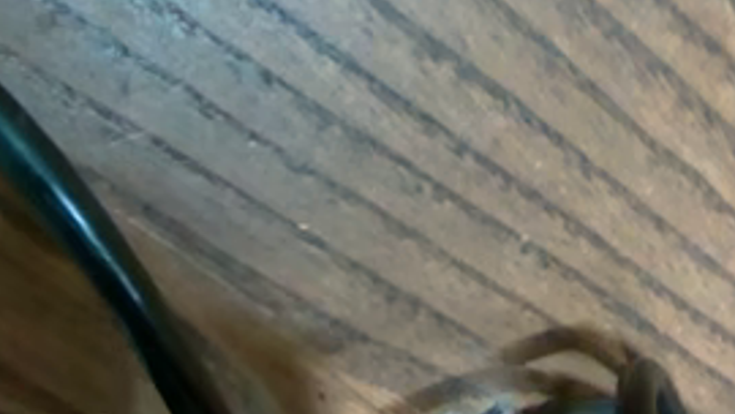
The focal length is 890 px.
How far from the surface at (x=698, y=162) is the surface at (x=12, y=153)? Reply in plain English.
The surface at (x=12, y=153) and the surface at (x=698, y=162) are 9.2cm apart.
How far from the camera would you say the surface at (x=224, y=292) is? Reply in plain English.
The surface at (x=224, y=292) has a depth from the camera of 9.9cm.
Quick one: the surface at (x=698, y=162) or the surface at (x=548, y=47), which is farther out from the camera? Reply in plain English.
Comparing the surface at (x=548, y=47) with the surface at (x=698, y=162), the object at greater depth is the surface at (x=698, y=162).
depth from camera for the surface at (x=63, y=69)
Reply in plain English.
The distance from the camera to the surface at (x=63, y=69) is 8.1cm.
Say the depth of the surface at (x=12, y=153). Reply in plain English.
Seen from the camera, the surface at (x=12, y=153) lies at a depth of 8.0cm.
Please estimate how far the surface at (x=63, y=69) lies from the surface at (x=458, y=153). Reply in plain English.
From the surface at (x=63, y=69) to the surface at (x=458, y=153) it is 4.8cm.
